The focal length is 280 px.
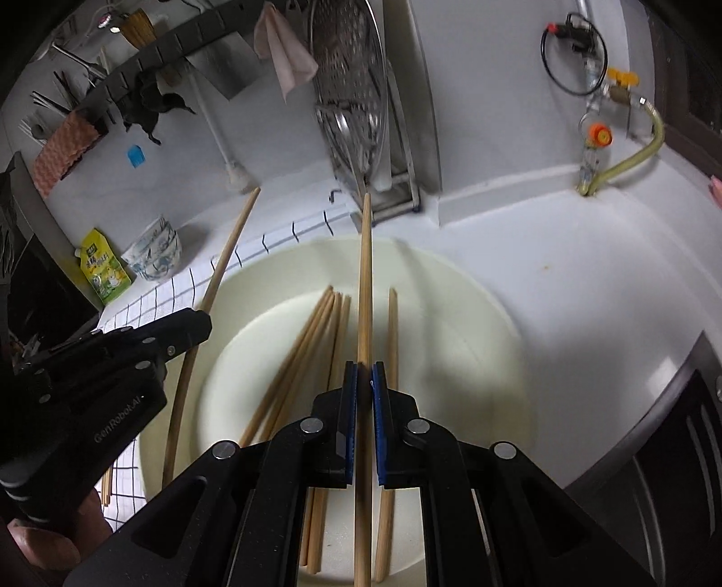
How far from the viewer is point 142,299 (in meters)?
0.396

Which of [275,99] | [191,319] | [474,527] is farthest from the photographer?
[275,99]

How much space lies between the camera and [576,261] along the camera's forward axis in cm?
25.9

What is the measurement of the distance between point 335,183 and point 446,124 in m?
0.287

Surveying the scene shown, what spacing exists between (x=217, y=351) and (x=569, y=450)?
335 mm

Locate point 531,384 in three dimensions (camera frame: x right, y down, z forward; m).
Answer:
(0.092, 0.041, 0.126)

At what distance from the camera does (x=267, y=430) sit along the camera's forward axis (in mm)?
197

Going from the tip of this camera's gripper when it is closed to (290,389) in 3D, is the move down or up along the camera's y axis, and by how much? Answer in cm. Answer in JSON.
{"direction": "down", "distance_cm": 3.1}

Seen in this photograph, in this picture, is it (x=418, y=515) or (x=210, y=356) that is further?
(x=210, y=356)

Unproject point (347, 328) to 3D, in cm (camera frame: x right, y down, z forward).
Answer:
(-1.3, 1.8, 24.6)

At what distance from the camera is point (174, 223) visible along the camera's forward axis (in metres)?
0.480

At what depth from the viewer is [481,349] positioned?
0.190 meters

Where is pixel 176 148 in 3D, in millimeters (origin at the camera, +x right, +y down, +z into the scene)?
(-354, -303, 374)

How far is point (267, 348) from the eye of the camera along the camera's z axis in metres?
0.252

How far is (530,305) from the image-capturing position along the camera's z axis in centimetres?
24.2

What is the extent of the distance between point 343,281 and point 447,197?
0.589ft

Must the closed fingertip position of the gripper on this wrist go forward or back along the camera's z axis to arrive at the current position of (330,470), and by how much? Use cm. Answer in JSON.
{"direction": "back", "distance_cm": 6.5}

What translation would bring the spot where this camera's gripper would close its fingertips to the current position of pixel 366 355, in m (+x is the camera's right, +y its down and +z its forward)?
(0.001, -0.014, 0.000)

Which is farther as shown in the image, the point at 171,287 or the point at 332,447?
the point at 171,287

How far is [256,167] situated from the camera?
0.465 m

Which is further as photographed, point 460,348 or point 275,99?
point 275,99

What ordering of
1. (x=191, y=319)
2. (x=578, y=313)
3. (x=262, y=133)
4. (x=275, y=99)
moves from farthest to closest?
(x=262, y=133)
(x=275, y=99)
(x=578, y=313)
(x=191, y=319)

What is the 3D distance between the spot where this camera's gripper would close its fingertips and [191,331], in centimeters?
9.8

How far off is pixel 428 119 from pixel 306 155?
30.3 centimetres

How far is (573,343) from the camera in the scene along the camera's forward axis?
203mm

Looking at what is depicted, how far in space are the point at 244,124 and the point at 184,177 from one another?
16.1 cm

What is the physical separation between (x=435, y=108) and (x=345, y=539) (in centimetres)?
39.6
